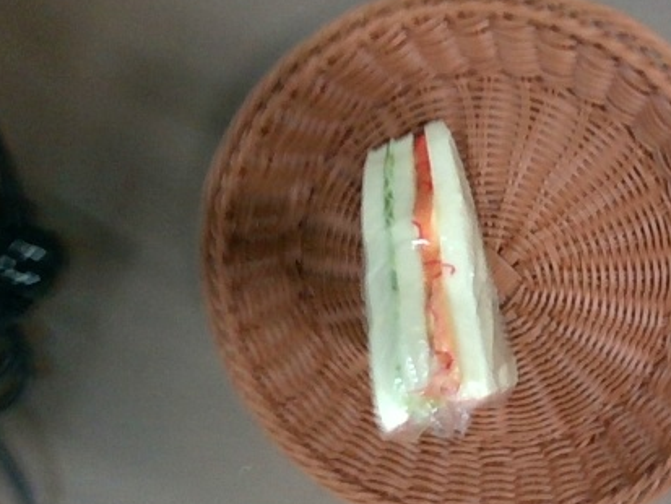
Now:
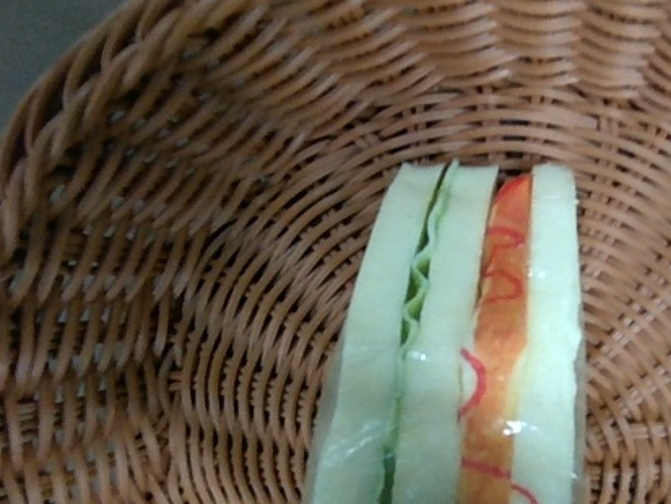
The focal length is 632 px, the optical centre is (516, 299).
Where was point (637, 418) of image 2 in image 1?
[548, 241]
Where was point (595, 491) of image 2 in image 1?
[543, 290]
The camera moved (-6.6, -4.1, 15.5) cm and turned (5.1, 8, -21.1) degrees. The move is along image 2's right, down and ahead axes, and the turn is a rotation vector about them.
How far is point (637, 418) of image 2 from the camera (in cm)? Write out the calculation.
In image 1: (548, 241)
Lens distortion: small
Corrected for the turn = (548, 241) rotated by (-5.1, -8, 21.1) degrees = (470, 295)
Disparity in x = 470 - 637 = -167 px
Pixels from centre = 470 - 516 = -46 px
Depth = (focal length * move right - pixels from centre * move ahead) / disparity = (632 * (-6.6) - (-46) * 15.5) / (-167) = (-4171.2 - (-713)) / (-167) = -3458.2 / (-167) = 20.7 cm
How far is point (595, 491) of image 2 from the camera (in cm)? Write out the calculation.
In image 1: (543, 290)
Lens distortion: small
Corrected for the turn = (543, 290) rotated by (-5.1, -8, 21.1) degrees = (448, 339)
Disparity in y = 339 - 491 = -152 px
Pixels from centre = 339 - 299 = 40 px
Depth = (focal length * move down - pixels from centre * move ahead) / disparity = (632 * (-4.1) - 40 * 15.5) / (-152) = (-2591.2 - 620) / (-152) = -3211.2 / (-152) = 21.1 cm
